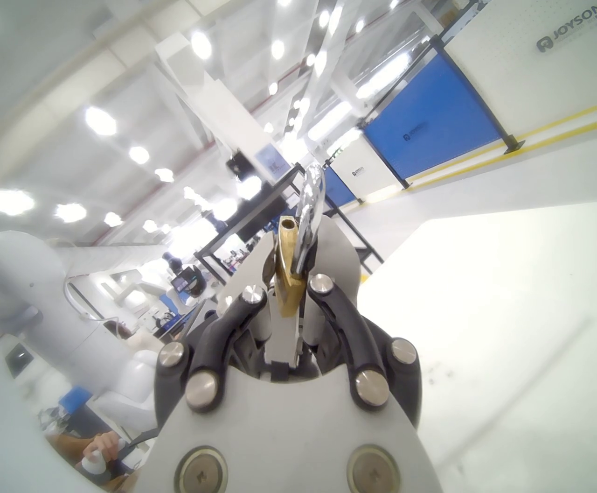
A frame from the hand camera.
pixel (190, 149) depth:
4.08 m
greater camera distance (pixel (179, 63), pixel (230, 108)):
pixel (230, 108)
dist pixel (124, 19) to pixel (401, 224):
3.28 m
pixel (124, 19) depth:
1.75 m
